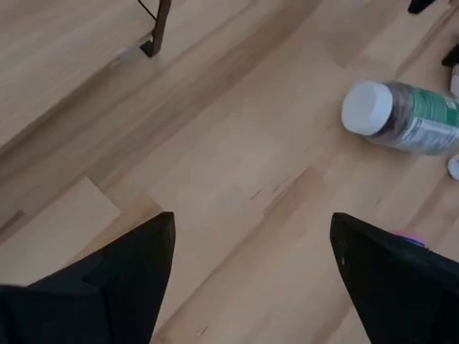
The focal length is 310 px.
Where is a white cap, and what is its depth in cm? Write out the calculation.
Pixel: (367, 103)
Edge pixels: (360, 134), (373, 82)
Apparent size = sqrt((373 - 360)**2 + (134 - 82)**2) = 54 px
True size ~ 5.0 cm
Depth = focal length * true size / apparent size = 310 * 5.0 / 54 = 28.7 cm
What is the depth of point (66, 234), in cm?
24.3
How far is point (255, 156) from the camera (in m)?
0.299
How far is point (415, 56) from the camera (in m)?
0.375
